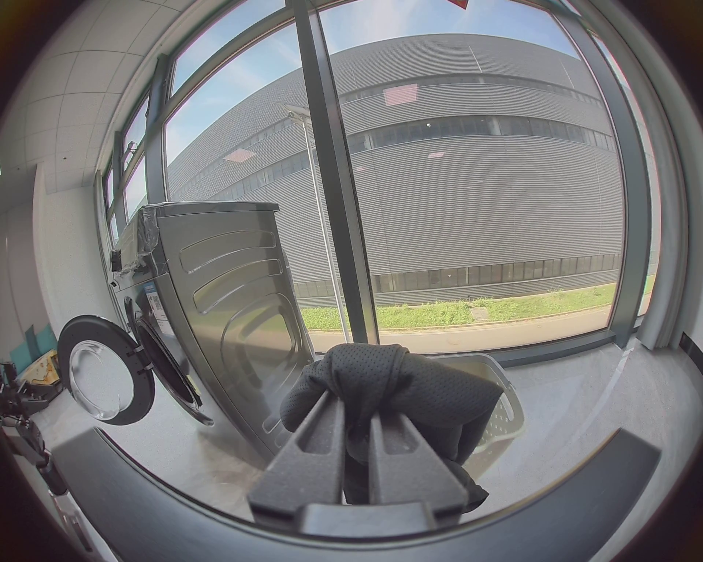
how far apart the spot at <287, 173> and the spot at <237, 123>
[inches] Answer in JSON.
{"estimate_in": 19.6}
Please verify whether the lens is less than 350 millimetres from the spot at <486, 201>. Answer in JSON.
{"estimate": false}
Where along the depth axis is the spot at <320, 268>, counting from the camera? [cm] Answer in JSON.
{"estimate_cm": 87.6}
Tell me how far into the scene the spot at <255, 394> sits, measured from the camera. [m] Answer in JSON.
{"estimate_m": 0.405}
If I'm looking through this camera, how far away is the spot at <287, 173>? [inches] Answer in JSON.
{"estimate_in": 30.4}
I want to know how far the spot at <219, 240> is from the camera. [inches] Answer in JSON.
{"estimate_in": 14.3}
